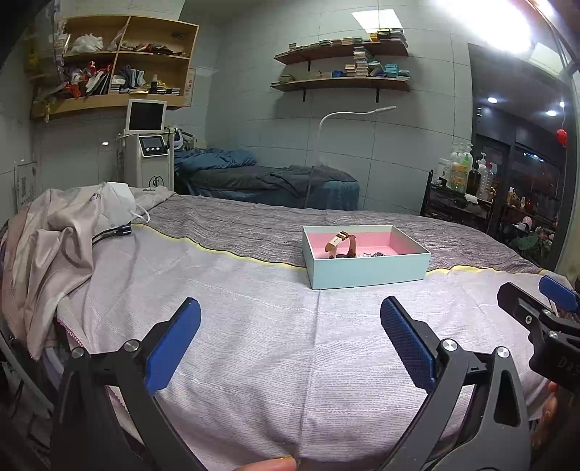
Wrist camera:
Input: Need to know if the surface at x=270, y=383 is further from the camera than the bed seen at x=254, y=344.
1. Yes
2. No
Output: 2.
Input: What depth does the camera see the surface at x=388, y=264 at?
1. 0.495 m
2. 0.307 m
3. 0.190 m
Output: 2.
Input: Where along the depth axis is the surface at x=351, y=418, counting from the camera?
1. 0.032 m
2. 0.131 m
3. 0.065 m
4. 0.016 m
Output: 2.
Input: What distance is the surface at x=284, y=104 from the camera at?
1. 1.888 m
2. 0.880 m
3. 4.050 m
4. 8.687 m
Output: 1.
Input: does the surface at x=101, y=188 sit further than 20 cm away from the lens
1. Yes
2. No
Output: 1.
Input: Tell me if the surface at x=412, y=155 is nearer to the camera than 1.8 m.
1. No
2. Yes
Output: 2.
